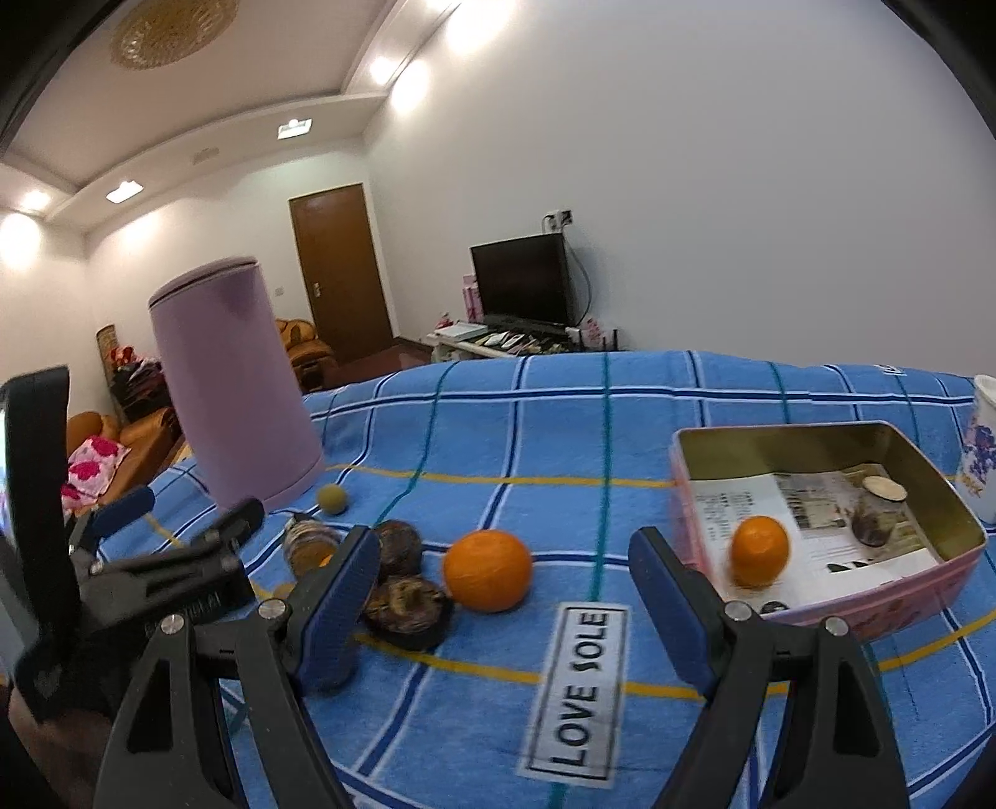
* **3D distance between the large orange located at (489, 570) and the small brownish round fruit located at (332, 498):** 167 mm
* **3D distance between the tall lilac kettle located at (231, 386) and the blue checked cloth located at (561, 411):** 283 mm
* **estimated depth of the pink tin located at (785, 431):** 213 mm
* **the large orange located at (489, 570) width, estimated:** 47 mm
